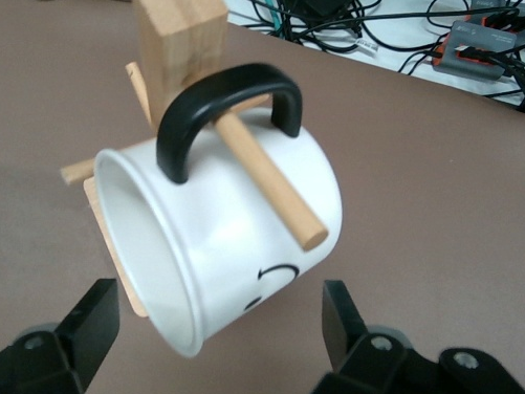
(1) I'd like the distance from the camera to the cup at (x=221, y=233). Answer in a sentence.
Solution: It's roughly 15.0 centimeters from the lens.
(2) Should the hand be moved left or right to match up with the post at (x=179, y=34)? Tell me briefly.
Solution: Going by the photo, left.
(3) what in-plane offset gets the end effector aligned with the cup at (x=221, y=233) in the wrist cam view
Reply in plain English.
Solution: Needs 0.2 centimeters to the right and 3.4 centimeters up to point at the cup at (x=221, y=233).
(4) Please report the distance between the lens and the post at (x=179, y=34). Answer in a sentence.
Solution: I'd estimate 12.9 centimeters.
